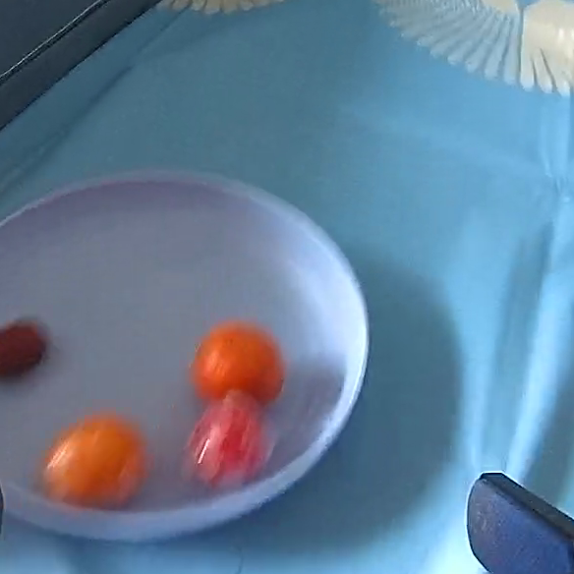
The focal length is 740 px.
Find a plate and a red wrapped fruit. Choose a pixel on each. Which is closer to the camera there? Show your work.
Plate: at (144, 225), depth ≈ 37.1 cm
Red wrapped fruit: at (228, 436), depth ≈ 27.4 cm
Depths: 27.4 < 37.1
Closer to the camera: red wrapped fruit
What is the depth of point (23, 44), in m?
0.443
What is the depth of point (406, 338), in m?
0.340
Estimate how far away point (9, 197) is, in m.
0.399
